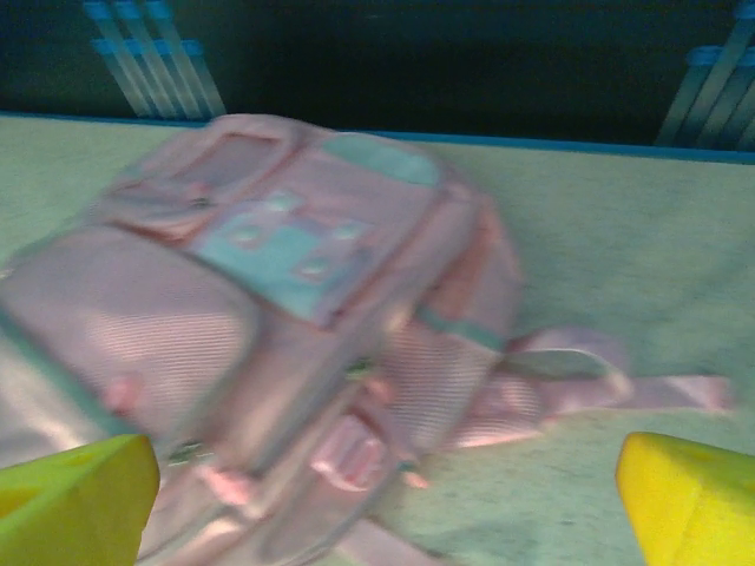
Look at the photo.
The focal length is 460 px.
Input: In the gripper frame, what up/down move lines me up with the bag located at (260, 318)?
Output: 6.2 cm down
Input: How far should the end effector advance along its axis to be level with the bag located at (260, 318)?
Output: 16.3 cm
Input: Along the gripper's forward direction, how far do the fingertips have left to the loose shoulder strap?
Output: 19.4 cm
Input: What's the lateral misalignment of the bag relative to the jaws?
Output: 7.1 cm left
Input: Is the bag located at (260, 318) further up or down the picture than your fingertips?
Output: up
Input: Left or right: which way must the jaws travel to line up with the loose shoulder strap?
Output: right
